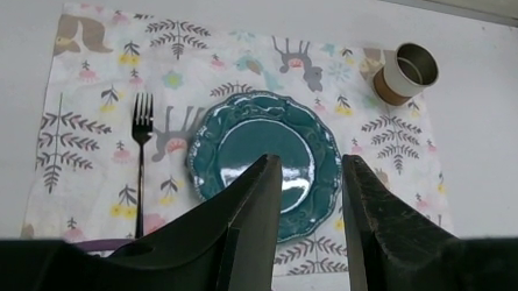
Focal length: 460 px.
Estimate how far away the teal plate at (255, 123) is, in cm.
60.1
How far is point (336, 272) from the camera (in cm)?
58.4
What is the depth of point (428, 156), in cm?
72.6
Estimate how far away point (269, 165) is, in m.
0.130
